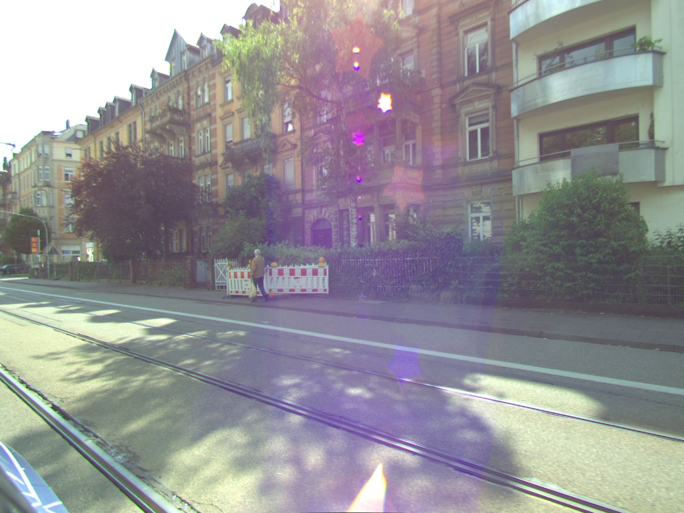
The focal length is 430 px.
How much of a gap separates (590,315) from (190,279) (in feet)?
59.6

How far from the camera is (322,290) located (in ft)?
49.3

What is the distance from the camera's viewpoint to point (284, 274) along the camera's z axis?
49.1 feet

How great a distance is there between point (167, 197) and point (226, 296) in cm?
1306

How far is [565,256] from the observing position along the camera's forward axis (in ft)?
32.7

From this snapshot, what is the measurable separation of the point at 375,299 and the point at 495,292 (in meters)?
3.80

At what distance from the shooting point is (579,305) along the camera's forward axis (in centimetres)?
977

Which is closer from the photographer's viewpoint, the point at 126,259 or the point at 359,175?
the point at 359,175

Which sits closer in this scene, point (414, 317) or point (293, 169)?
point (414, 317)

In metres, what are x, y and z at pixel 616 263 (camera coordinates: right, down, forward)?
(6.07, 0.16, 9.22)

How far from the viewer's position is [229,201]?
26963 millimetres

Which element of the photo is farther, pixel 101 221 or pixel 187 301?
pixel 101 221

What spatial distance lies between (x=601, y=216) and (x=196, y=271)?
61.1ft

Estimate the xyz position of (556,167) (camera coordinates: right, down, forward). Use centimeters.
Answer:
(724, -291, 1412)

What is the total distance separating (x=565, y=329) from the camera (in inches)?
305

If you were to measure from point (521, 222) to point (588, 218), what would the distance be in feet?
15.2

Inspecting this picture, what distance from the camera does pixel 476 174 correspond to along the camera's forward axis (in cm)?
1766

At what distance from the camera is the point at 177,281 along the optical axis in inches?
918

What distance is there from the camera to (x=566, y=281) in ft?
32.9

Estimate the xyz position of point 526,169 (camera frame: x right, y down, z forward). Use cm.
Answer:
(666, -304, 1511)

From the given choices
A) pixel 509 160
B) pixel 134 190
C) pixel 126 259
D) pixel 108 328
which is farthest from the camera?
pixel 126 259

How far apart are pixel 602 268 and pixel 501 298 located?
2.46 meters

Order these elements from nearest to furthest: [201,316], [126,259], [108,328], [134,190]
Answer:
[108,328]
[201,316]
[134,190]
[126,259]
